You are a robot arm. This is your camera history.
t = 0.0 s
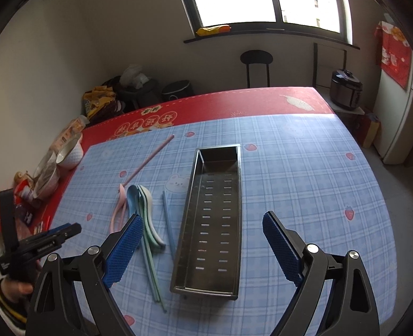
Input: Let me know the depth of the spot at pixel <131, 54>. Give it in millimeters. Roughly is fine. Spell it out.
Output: one thousand seventeen millimetres
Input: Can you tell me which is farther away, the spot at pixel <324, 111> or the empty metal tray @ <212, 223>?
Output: the spot at pixel <324, 111>
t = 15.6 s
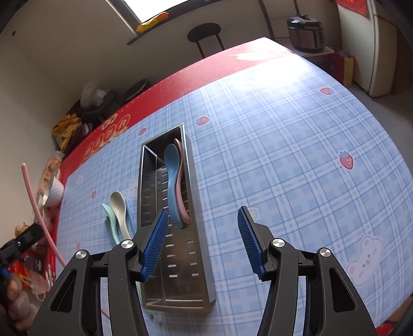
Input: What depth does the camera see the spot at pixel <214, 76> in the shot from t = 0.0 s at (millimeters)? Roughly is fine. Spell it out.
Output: one thousand one hundred seventy-six millimetres
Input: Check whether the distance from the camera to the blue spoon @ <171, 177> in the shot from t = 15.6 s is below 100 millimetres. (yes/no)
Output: no
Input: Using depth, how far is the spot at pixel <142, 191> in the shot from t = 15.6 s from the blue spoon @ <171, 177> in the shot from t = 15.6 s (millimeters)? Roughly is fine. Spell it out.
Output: fifty-two millimetres
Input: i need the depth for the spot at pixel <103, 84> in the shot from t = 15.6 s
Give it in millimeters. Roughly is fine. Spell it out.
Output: one thousand twenty-six millimetres
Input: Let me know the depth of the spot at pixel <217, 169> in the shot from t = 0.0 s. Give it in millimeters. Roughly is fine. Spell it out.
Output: three hundred fifty-six millimetres
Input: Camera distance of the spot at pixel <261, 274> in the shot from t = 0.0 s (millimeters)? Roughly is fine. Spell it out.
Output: two hundred four millimetres
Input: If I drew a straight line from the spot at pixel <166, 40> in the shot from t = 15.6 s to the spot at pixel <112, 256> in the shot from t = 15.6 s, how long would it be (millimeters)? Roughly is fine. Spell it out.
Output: one thousand three hundred two millimetres
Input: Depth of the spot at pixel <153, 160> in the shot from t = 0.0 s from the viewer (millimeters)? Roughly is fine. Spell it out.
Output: four hundred twenty-seven millimetres
